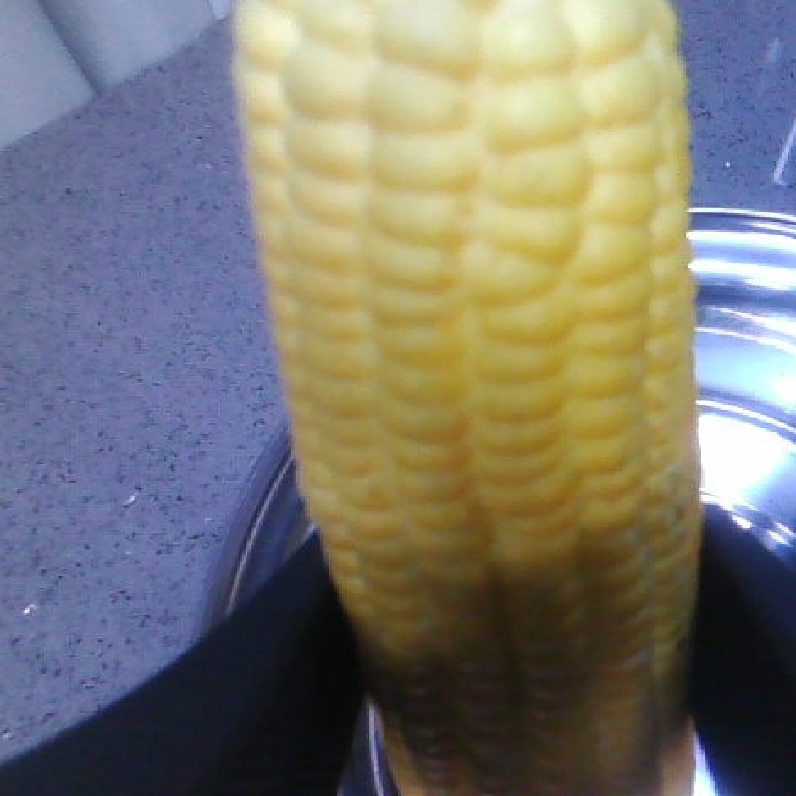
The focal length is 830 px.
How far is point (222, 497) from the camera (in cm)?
32.5
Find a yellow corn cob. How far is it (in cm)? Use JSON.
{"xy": [466, 148], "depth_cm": 6.7}
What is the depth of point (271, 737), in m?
0.069
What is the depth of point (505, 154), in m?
0.067
